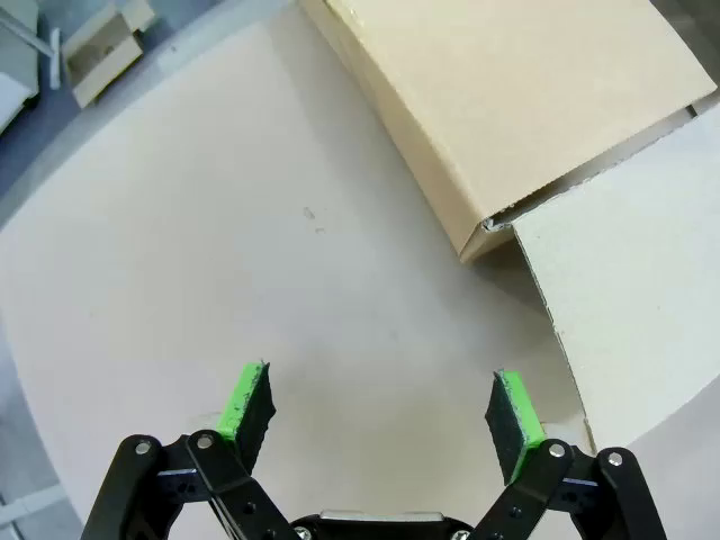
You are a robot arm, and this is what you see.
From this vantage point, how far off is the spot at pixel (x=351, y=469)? 23.0 cm
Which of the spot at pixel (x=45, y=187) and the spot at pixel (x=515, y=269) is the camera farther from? The spot at pixel (x=45, y=187)
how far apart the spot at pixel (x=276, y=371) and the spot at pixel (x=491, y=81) 19.8 cm
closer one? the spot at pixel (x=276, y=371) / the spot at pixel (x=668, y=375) The spot at pixel (x=668, y=375)
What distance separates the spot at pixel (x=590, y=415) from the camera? 12.8 cm
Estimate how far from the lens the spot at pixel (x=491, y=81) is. 13.1 cm
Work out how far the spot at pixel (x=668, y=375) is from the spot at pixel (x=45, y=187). 46.4 cm
